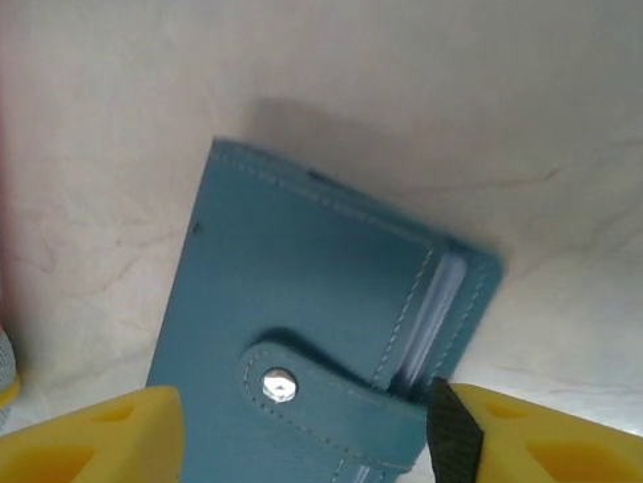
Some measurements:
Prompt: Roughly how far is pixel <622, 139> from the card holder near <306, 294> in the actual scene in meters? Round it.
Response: 0.08

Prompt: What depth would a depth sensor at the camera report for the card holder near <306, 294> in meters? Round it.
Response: 0.13

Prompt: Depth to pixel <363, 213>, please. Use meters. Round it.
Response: 0.12

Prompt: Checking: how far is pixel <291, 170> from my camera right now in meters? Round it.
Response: 0.13

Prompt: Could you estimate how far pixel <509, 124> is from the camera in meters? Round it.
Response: 0.13

